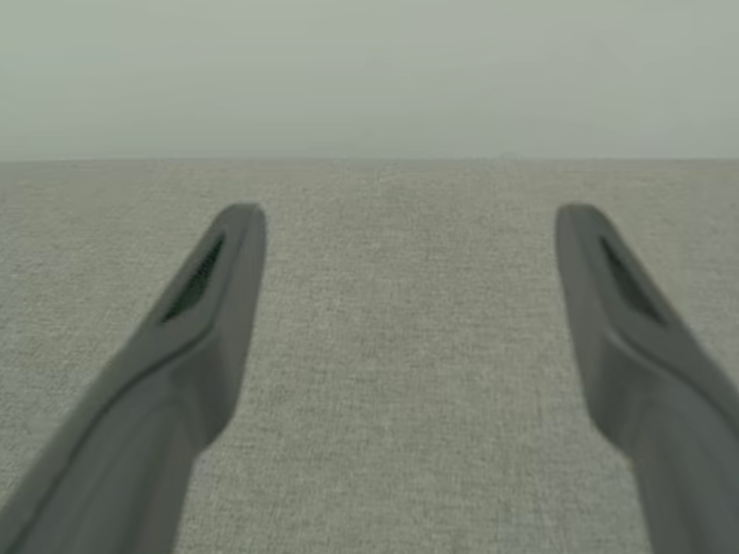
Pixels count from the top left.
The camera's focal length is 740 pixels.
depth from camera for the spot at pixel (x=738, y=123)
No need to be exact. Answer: 615 mm.
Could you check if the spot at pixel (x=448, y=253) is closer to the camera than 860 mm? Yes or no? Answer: Yes.
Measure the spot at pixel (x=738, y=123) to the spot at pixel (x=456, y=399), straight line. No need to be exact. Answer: 465 mm.
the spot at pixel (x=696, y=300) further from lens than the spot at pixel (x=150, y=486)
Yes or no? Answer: Yes.
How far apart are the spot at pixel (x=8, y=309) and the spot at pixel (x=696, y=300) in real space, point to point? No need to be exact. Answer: 333 mm.
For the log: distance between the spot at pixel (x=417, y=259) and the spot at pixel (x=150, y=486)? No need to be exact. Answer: 309 mm.
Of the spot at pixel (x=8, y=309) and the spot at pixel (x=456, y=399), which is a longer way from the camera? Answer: The spot at pixel (x=8, y=309).
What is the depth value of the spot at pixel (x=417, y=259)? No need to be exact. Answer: 378 mm.
